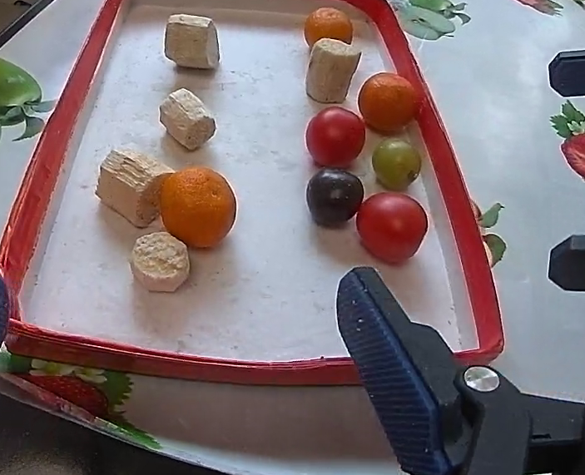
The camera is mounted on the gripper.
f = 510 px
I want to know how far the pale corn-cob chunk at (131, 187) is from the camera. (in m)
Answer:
0.219 meters.
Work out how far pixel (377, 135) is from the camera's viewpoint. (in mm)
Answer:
303 millimeters.
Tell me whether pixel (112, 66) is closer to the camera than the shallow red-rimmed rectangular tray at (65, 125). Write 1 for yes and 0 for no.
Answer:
0
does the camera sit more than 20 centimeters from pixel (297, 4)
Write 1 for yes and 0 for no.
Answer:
1
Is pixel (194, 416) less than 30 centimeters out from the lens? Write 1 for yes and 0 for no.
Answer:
1
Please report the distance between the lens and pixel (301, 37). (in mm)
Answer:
356 millimeters.
